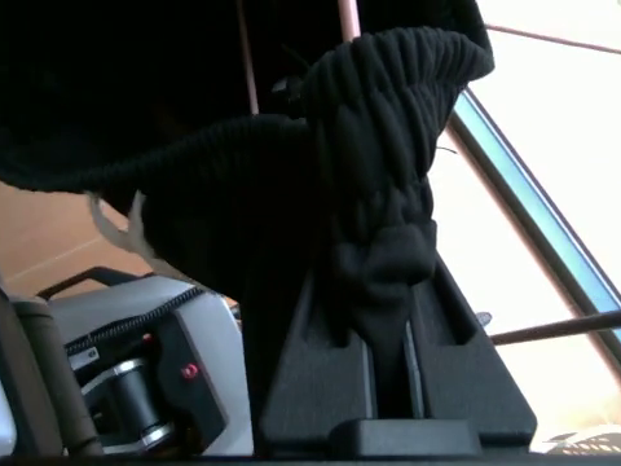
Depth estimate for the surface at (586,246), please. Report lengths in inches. Roughly 45.4 in.
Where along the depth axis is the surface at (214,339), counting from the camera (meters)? Maybe 0.993 m.
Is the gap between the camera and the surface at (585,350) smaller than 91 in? Yes.
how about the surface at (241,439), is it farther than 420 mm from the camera Yes.
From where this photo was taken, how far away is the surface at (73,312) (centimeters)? I'd say 95.0 cm.
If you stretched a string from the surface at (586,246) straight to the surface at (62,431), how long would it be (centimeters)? Roughly 128.9 cm.
